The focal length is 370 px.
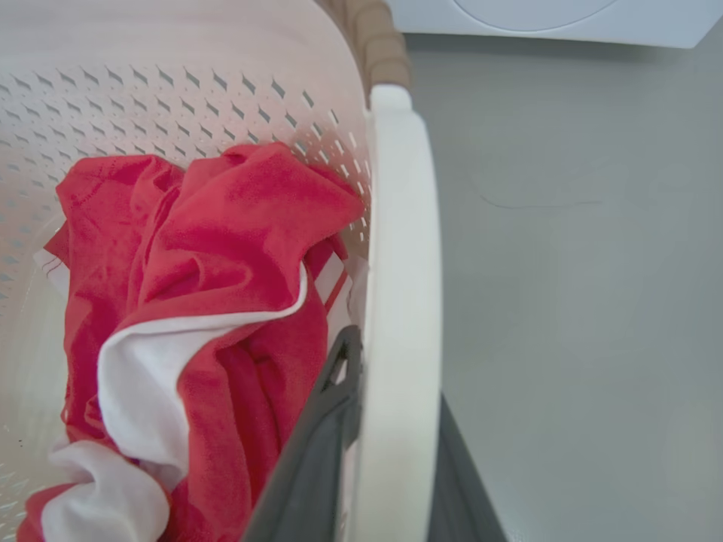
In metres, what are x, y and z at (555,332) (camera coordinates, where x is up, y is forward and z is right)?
(-0.035, 0.209, 0.111)

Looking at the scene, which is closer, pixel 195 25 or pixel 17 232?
pixel 195 25

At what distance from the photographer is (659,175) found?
0.752 feet

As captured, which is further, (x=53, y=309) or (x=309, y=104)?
(x=53, y=309)

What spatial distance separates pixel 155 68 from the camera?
0.178m

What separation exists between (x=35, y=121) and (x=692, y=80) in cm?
40.7

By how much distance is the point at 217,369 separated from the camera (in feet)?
0.431

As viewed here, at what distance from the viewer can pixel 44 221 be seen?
0.834ft

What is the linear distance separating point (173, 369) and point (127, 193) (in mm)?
142

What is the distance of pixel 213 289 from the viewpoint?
0.446 ft

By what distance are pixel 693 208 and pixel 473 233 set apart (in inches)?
5.21

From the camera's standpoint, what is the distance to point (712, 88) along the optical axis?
24.1 centimetres

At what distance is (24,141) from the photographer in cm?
22.3

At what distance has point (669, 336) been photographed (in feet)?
0.659

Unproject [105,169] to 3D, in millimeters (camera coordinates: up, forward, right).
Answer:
(58, 221, -149)

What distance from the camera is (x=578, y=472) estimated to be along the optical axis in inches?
7.40

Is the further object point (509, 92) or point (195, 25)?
point (509, 92)

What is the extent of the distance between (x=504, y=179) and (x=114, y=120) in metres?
0.229

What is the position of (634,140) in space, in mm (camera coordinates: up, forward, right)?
(84, 239, 174)

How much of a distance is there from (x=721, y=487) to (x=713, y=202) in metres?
0.162

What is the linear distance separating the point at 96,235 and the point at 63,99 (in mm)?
73
